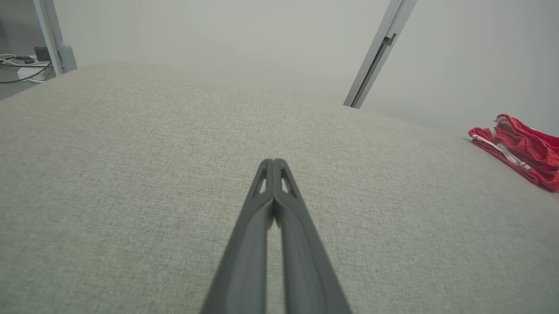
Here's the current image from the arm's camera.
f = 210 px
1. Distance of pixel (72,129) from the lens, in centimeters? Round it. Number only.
22
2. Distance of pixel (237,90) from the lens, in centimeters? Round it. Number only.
38
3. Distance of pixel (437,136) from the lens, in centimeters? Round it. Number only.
41
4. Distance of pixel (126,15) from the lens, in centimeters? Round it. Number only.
64
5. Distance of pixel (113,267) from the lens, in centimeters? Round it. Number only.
14
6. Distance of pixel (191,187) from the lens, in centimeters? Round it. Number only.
19
